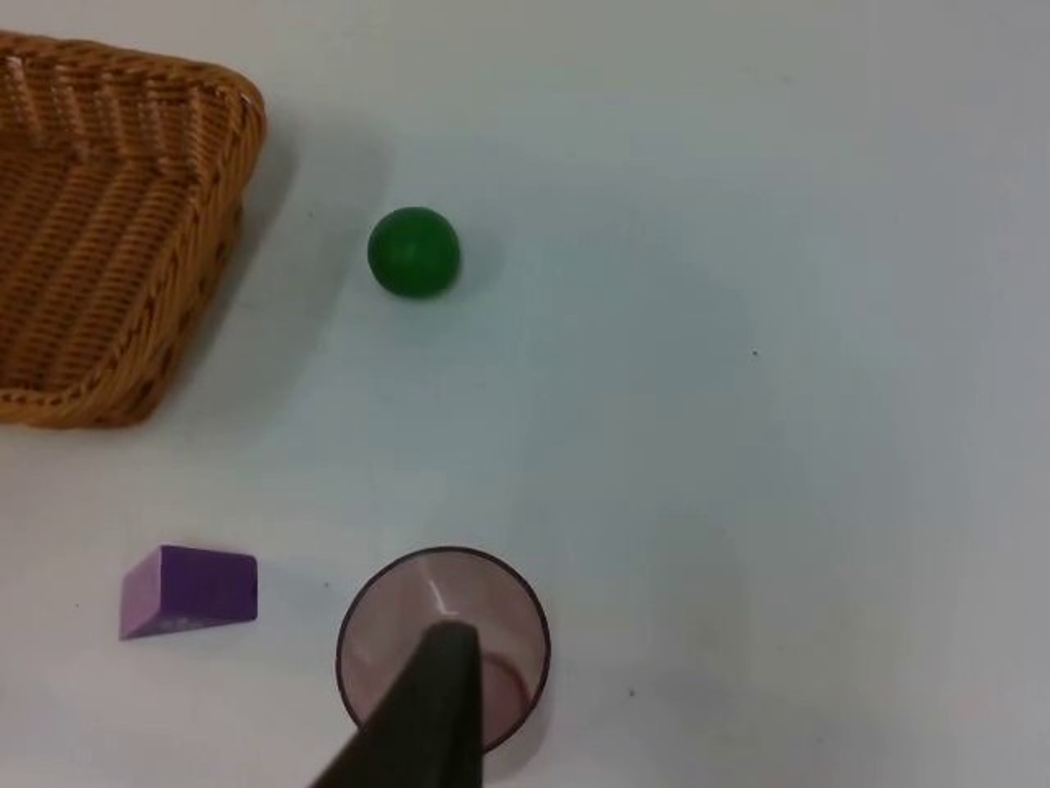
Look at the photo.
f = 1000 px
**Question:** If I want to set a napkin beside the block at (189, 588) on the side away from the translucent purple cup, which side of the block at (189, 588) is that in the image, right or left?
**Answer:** left

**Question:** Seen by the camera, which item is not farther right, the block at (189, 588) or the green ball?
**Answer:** the block

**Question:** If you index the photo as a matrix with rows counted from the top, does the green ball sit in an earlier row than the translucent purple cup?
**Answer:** yes

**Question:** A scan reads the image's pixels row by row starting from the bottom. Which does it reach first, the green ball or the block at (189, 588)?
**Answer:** the block

